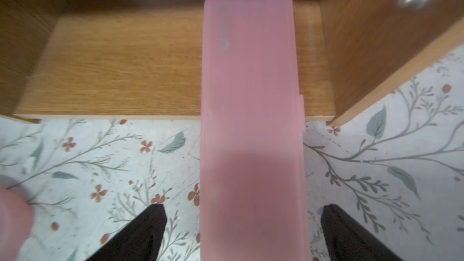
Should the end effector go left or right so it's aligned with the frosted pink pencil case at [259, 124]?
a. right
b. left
a

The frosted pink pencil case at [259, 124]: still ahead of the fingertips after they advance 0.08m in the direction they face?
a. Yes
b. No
b

